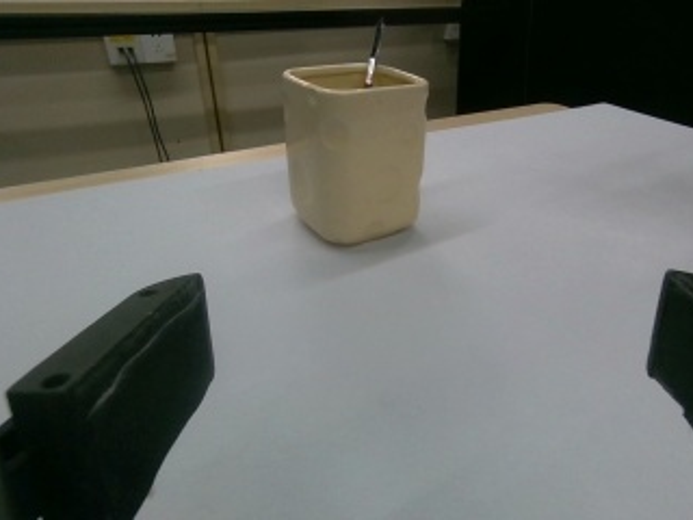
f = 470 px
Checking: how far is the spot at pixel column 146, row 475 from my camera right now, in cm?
7.2 centimeters
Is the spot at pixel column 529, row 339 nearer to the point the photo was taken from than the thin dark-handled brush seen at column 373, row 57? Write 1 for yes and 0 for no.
1
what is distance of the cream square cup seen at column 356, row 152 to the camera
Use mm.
294 millimeters
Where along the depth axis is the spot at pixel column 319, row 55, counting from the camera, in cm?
158.8 centimeters
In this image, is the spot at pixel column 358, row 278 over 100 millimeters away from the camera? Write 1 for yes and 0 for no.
1
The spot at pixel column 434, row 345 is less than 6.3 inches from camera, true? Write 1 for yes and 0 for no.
0
